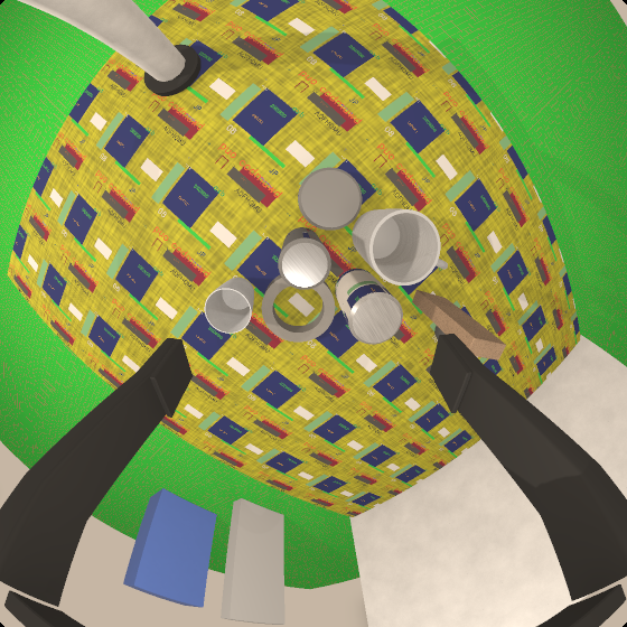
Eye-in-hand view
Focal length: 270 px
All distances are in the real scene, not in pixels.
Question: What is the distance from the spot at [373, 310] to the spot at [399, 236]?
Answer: 6.1 inches

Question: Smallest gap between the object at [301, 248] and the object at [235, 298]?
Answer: 2.5 inches

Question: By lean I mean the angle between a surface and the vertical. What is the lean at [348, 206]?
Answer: 90°

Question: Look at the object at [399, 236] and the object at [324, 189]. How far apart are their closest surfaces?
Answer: 0.3 inches

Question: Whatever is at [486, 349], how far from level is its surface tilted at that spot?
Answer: 0°

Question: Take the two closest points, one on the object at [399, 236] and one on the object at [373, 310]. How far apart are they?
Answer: 0.5 inches

